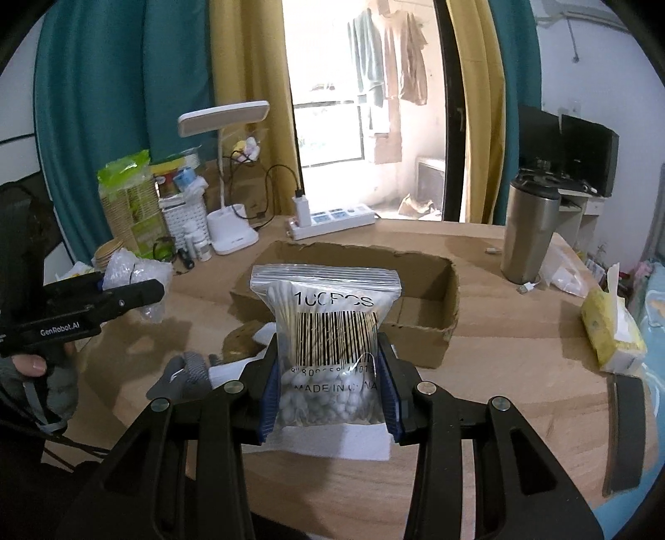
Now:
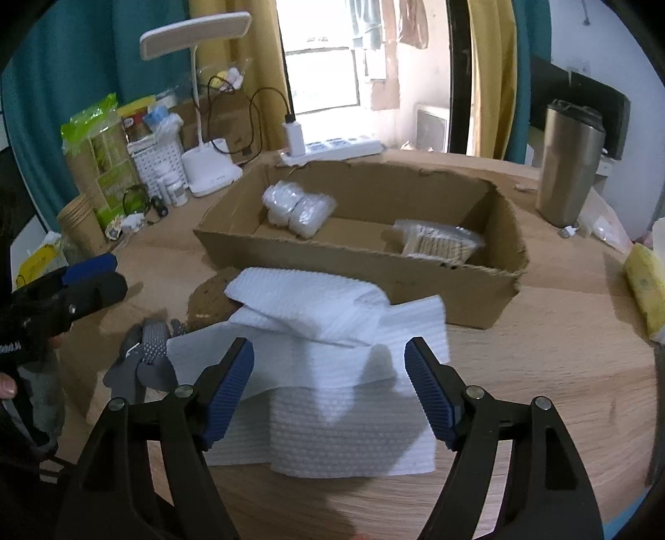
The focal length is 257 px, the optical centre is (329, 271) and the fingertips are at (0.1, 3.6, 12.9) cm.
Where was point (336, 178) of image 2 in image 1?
[335, 257]
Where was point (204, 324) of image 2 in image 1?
[237, 358]
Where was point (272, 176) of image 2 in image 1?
[286, 252]
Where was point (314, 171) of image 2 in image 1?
[318, 249]
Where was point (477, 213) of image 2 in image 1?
[438, 283]
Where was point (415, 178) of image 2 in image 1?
[392, 258]
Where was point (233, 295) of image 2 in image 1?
[259, 340]
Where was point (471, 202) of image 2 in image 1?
[434, 275]
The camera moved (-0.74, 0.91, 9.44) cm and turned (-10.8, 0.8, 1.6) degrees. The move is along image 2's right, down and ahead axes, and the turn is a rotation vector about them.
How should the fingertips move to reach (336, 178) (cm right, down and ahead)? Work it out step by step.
Match in image 1: (335, 257)
Lens distortion: too large to triangulate
Depth by eye ≈ 25.7 cm
Right of the camera ≈ 0.8 cm
Down from the camera ≈ -9.7 cm
From the fingertips = (right, down, depth) - fingertips = (0.8, -9.7, 25.7) - (0.1, 3.6, 12.9) = (0.7, -13.3, 12.8) cm
Would closing now pinch that exact spot? no
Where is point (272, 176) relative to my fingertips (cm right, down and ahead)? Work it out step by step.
Match in image 1: (286, 252)
Lens distortion: too large to triangulate
Depth by eye ≈ 28.1 cm
Right of the camera ≈ -6.6 cm
Down from the camera ≈ -11.1 cm
From the fingertips = (right, down, depth) - fingertips = (-6.6, -11.1, 28.1) - (0.1, 3.6, 12.9) = (-6.7, -14.7, 15.2) cm
Would closing now pinch that exact spot? no
